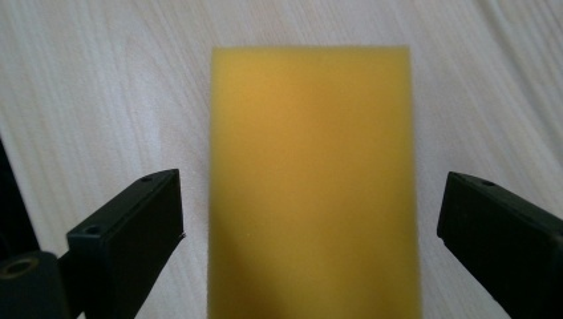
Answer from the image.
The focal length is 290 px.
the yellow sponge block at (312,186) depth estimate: 10.1 centimeters
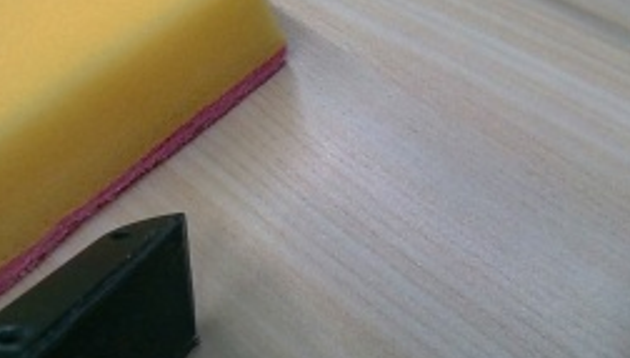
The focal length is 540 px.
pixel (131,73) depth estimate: 10.1 centimeters
